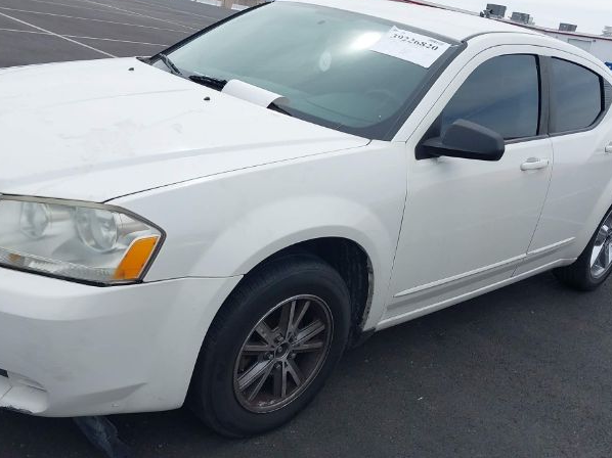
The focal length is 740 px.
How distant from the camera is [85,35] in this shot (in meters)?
15.3

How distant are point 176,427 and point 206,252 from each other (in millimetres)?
882

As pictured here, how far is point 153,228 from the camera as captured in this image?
91.2 inches

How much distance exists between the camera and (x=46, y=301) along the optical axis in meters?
2.20

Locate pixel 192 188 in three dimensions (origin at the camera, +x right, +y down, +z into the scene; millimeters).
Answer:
(-367, -131, 2409)

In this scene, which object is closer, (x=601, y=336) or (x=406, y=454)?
(x=406, y=454)

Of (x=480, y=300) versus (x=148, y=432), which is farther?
(x=480, y=300)

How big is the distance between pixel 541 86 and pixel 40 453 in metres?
3.07

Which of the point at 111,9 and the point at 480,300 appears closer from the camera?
the point at 480,300

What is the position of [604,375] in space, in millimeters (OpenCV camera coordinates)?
(1615, 796, 4006)

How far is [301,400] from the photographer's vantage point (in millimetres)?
3073

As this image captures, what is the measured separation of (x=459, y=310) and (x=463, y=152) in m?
1.69

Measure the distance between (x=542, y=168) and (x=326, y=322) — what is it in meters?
1.59

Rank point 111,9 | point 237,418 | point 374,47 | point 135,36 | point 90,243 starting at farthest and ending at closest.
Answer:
point 111,9 > point 135,36 > point 374,47 > point 237,418 > point 90,243

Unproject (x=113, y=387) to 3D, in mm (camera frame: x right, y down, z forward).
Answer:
(-621, 513, 2381)

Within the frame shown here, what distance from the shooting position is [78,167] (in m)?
2.42

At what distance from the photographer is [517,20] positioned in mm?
26854

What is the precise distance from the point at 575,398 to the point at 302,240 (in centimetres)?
188

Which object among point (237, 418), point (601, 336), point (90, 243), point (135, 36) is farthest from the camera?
point (135, 36)

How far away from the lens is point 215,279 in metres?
2.45

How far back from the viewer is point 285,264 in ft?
8.98

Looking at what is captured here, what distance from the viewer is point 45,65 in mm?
3763

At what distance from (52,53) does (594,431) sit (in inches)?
421
